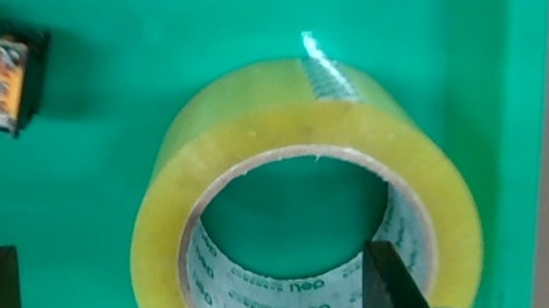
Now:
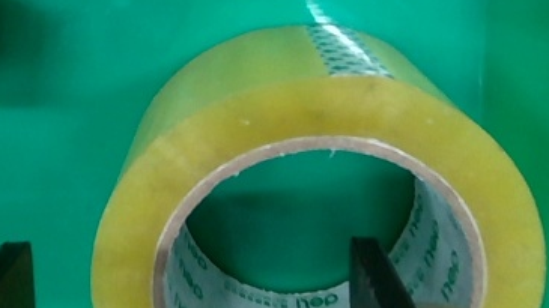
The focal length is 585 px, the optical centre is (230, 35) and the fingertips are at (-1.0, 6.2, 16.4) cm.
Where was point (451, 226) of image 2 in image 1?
[411, 219]
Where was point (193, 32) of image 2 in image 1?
[210, 62]
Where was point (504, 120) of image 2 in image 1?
[457, 133]
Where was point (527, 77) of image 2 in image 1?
[474, 100]
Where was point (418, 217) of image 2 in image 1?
[391, 216]
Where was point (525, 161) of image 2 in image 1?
[468, 166]
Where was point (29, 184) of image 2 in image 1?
[75, 182]
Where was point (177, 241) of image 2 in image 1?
[195, 229]
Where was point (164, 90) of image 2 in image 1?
[187, 108]
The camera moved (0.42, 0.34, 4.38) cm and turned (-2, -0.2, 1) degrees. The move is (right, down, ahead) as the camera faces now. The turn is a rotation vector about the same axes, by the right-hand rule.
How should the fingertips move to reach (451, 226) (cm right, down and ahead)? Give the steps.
In image 1: (411, 219)
Lens distortion: small
Without the rotation = (411, 219) rotated by (2, 0.2, -1) degrees = (414, 194)
Parallax in x = 414 - 451 = -37 px
Pixels from centre = 414 - 230 = 184 px
Depth = (focal length * move right - pixels from centre * move ahead) / parallax = (585 * 0.42 - 184 * 4.38) / (-37) = (245.7 - 805.92) / (-37) = -560.22 / (-37) = 15.1 cm
Right of the camera = (x - centre x) * depth / focal length = (451 - 230) * 15.1 / 585 = 5.7 cm
Down from the camera = (y - centre y) * depth / focal length = (226 - 35) * 15.1 / 585 = 4.9 cm
Offset = (right, down, depth) - fingertips = (5.7, 4.9, 15.1) - (-1.0, 6.2, 16.4) = (6.7, -1.3, -1.3) cm
Is that point where the fingertips would close? no
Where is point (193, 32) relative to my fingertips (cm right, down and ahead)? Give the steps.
In image 1: (210, 62)
Lens distortion: small
Without the rotation = (210, 62) rotated by (2, 0.2, -1) degrees = (212, 42)
Parallax in x = 212 - 193 = 19 px
Pixels from centre = 212 - 230 = -18 px
Depth = (focal length * move right - pixels from centre * move ahead) / parallax = (585 * 0.42 - (-18) * 4.38) / 19 = (245.7 - (-78.84)) / 19 = 324.54 / 19 = 17.1 cm
Right of the camera = (x - centre x) * depth / focal length = (193 - 230) * 17.1 / 585 = -1.1 cm
Down from the camera = (y - centre y) * depth / focal length = (32 - 35) * 17.1 / 585 = -0.1 cm
Offset = (right, down, depth) - fingertips = (-1.1, -0.1, 17.1) - (-1.0, 6.2, 16.4) = (-0.1, -6.3, 0.7) cm
Is that point where the fingertips would close? no
